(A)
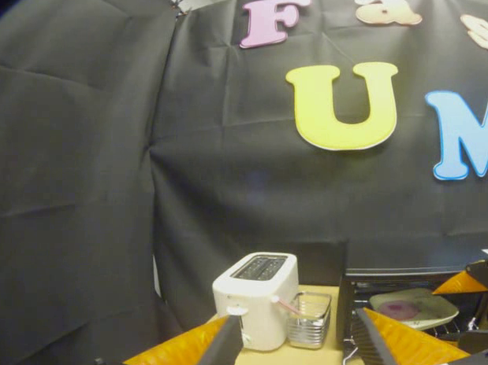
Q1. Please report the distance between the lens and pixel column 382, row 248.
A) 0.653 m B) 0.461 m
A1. B)

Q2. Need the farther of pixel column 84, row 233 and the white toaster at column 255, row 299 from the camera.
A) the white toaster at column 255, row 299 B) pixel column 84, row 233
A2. B)

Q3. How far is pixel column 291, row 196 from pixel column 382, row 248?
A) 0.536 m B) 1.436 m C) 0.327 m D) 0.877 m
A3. C)

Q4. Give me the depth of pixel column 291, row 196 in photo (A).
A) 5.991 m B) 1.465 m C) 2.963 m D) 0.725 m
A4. D)

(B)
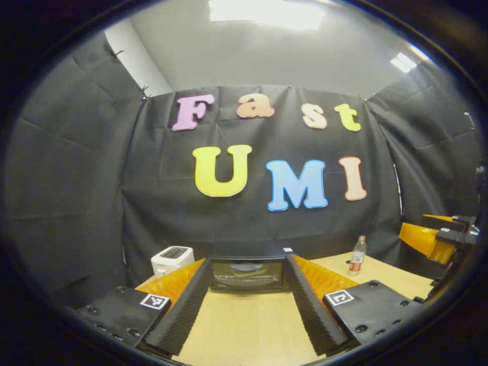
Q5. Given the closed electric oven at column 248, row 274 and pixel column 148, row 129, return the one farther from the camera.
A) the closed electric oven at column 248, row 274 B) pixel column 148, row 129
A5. B)

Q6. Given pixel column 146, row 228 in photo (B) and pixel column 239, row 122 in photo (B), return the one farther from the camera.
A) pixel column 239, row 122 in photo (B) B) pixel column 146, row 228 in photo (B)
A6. A)

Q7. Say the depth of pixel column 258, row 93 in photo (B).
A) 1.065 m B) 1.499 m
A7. A)

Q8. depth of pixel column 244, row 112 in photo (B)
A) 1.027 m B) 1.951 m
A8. A)

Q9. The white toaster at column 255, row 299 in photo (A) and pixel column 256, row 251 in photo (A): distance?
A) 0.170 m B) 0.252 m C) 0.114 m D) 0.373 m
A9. D)

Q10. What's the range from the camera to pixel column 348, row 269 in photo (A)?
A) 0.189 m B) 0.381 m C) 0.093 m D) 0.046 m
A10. B)

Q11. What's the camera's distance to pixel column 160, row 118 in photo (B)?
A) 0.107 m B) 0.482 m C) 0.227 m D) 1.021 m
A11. D)

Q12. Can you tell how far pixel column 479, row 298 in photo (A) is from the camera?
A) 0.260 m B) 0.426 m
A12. A)

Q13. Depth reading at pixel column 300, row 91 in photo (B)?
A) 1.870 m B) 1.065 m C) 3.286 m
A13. B)

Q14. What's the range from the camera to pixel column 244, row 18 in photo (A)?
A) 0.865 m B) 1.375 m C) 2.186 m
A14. A)

